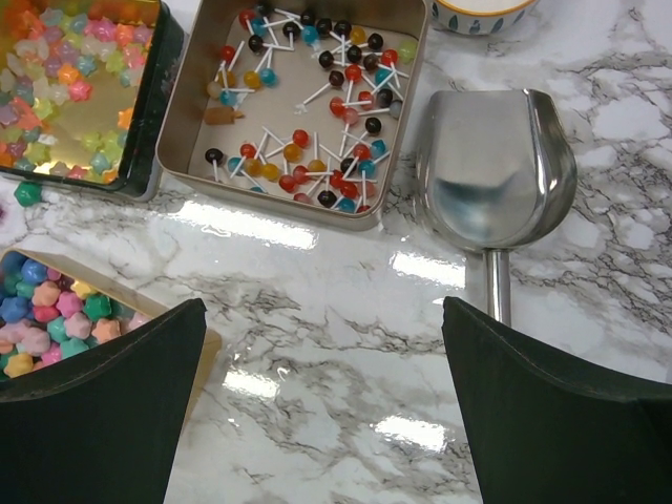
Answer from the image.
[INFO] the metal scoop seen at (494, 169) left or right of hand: Right
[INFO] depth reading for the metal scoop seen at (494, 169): 0.339 m
